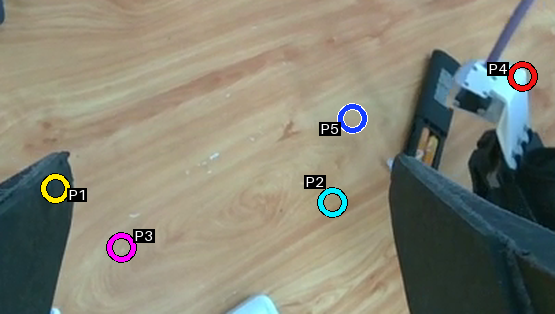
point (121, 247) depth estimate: 0.396 m
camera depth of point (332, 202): 0.498 m
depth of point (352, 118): 0.537 m
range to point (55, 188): 0.131 m
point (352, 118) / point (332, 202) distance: 0.084 m
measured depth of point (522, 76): 0.436 m
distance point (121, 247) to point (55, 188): 0.276 m
